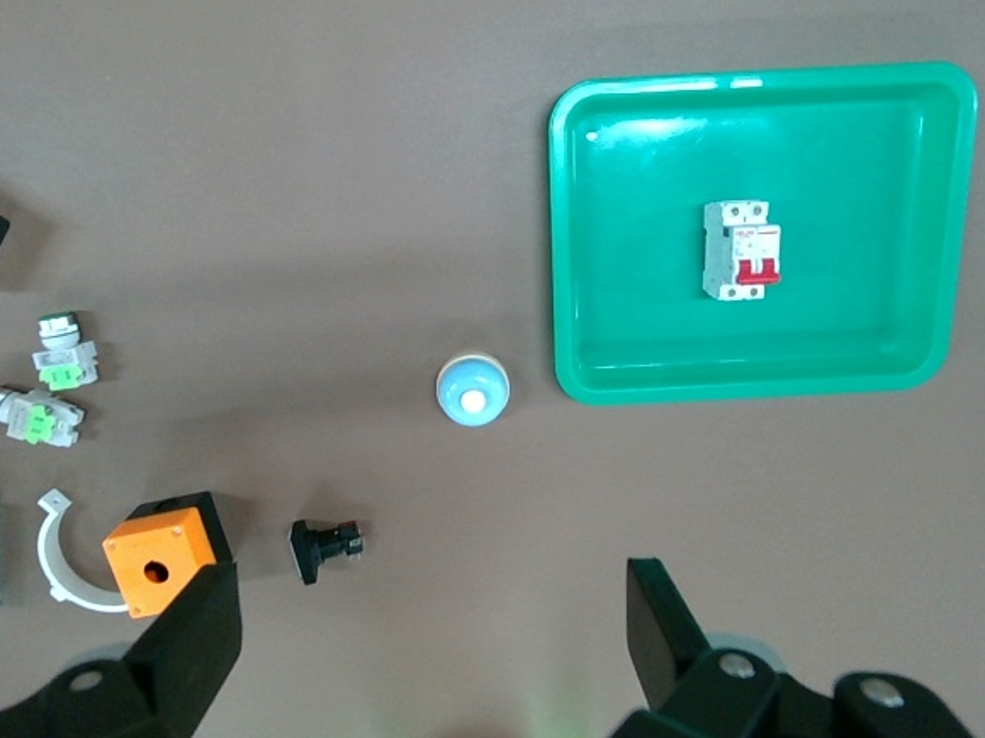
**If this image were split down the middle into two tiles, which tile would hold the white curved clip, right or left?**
left

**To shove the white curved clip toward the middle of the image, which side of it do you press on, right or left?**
left

